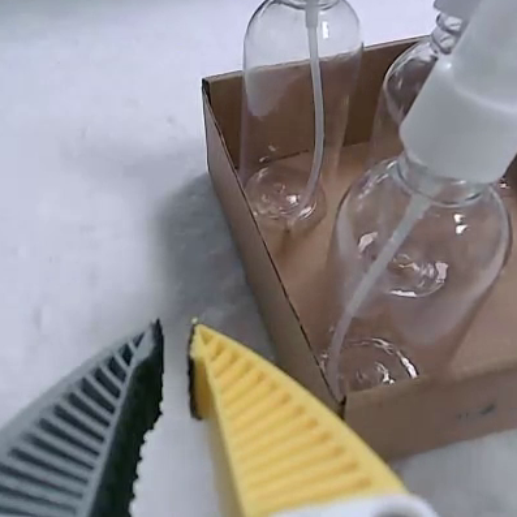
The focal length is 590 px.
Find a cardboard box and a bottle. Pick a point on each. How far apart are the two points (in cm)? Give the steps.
Cardboard box: pixel (516, 373), depth ≈ 17.3 cm
Bottle: pixel (302, 43), depth ≈ 20.7 cm
Offset across the image ≈ 12.1 cm
Depth offset = 20.7 - 17.3 = 3.4 cm
Distance = √(offset across the image² + depth offset²) = √(12.1² + 3.4²) = 12.6 cm
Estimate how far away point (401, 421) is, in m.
0.180
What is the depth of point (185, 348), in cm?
23.9
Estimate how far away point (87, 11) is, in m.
0.418
